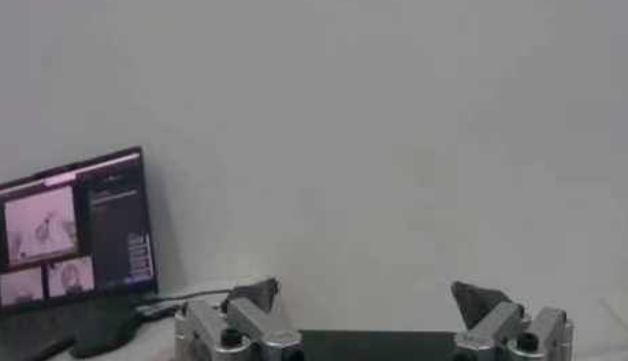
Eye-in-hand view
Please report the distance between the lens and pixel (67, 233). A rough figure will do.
The depth is 86 cm.
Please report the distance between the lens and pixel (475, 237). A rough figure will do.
The depth is 66 cm.
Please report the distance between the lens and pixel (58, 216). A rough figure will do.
The depth is 87 cm.
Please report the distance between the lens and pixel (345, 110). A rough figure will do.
The depth is 72 cm.
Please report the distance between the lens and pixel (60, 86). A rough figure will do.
The depth is 91 cm.
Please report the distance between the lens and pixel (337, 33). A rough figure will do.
The depth is 72 cm.
